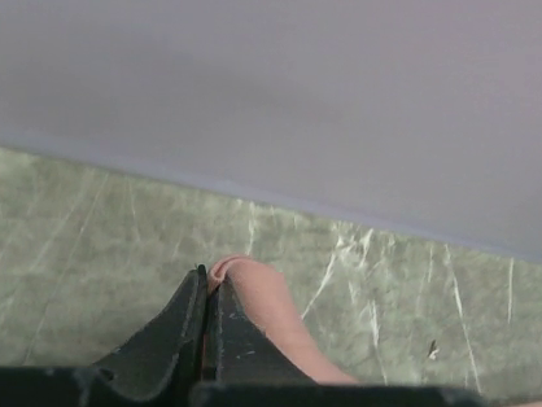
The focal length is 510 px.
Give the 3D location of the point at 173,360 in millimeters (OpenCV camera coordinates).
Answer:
(-16, 26, 81)

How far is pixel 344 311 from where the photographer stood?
35.3 centimetres

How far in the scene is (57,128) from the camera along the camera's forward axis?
256 millimetres

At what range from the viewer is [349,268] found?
369 millimetres

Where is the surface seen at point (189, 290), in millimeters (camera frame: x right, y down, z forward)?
(-20, 22, 123)

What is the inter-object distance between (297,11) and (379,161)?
0.135 meters

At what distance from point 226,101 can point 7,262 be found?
0.134 m

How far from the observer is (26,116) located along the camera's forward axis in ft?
0.802

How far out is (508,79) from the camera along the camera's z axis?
227 millimetres

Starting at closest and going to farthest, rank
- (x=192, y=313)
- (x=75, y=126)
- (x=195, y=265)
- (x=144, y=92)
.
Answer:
(x=192, y=313), (x=144, y=92), (x=75, y=126), (x=195, y=265)

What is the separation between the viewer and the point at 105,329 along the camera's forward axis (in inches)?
10.19

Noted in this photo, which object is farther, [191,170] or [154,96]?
[191,170]

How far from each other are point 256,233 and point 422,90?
0.145 meters

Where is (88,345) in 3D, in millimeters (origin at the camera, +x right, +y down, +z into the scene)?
(-94, 73, 252)

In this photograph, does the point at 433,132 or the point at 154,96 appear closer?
the point at 154,96

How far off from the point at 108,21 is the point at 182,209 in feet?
0.465

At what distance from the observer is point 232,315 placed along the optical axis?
4.15 inches

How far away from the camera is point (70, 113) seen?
243mm

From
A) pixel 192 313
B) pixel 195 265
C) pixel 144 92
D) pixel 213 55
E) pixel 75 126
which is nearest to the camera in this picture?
pixel 192 313

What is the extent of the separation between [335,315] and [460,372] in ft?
0.424

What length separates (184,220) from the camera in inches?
12.05

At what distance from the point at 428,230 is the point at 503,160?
12.9cm

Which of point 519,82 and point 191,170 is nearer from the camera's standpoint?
point 519,82
